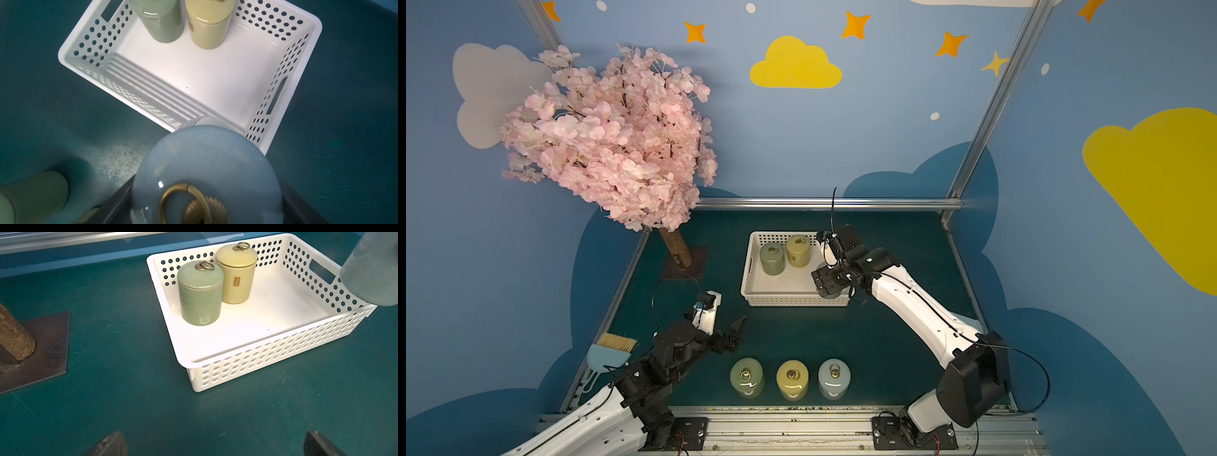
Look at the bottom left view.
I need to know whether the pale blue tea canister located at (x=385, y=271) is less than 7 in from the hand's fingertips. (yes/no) no
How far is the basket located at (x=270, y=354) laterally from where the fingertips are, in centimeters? right 7.9
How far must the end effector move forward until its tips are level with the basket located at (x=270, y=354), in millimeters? 163
